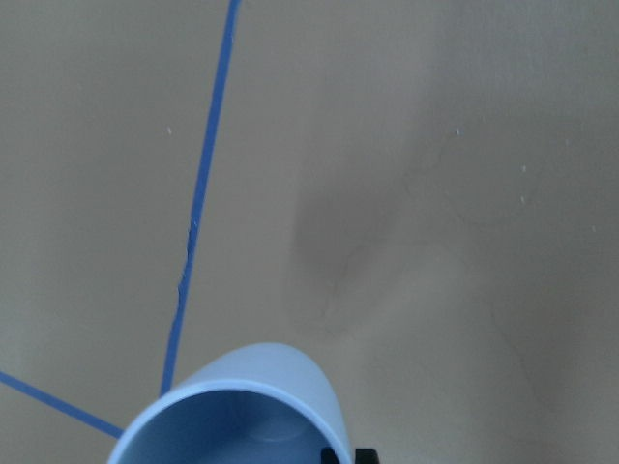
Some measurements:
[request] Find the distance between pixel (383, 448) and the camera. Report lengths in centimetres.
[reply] 31.1 cm
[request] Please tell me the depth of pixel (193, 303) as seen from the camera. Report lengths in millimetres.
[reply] 359 mm
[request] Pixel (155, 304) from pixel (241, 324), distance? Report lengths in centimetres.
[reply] 8.0 cm
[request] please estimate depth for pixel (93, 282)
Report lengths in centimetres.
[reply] 39.2 cm
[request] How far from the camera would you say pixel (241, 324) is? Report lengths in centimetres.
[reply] 34.5 cm
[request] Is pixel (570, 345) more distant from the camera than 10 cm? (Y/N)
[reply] Y
